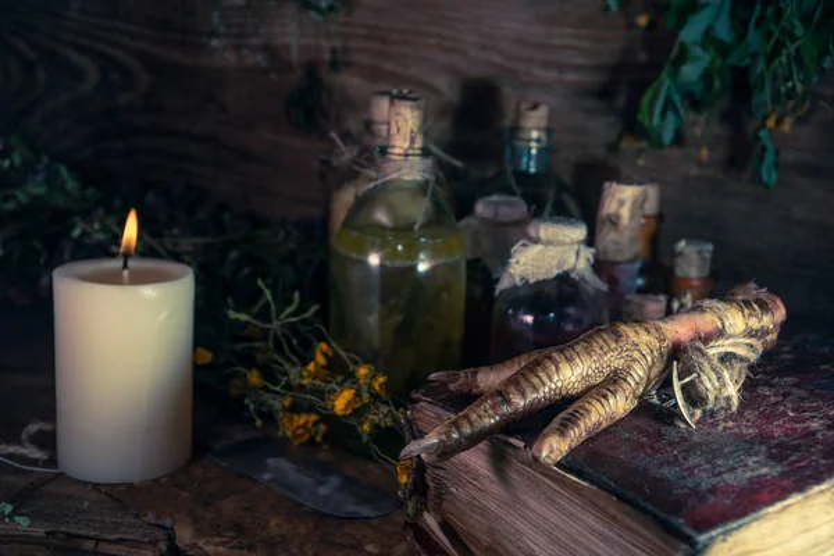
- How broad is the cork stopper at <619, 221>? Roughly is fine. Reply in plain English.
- The estimated width of the cork stopper at <619, 221> is 0.02 m.
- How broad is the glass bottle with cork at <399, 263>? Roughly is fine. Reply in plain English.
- The estimated width of the glass bottle with cork at <399, 263> is 0.07 m.
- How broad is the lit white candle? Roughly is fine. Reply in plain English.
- The estimated width of the lit white candle is 0.06 m.
